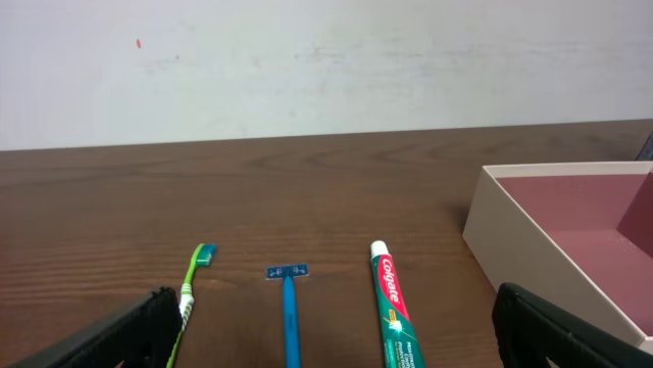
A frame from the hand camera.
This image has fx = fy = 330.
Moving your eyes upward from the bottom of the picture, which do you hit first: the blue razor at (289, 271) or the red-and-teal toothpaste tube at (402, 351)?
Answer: The red-and-teal toothpaste tube
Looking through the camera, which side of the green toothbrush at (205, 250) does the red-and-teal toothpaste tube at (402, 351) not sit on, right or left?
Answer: Left
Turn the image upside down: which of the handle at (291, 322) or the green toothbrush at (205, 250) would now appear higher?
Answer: The handle
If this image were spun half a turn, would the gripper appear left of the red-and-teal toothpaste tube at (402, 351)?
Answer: No
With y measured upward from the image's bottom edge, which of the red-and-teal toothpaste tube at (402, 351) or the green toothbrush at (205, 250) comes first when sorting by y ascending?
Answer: The red-and-teal toothpaste tube
